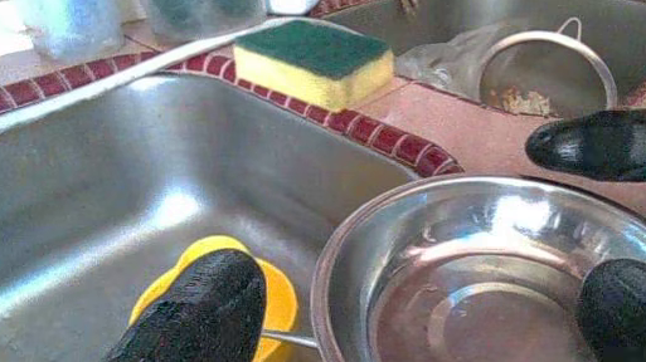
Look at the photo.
Is the horizontal gap from the bowl seen at column 447, row 284 to the left edge bigger than half the image width? Yes
Was the camera aimed too far right to have the bowl seen at column 447, row 284 centred? No
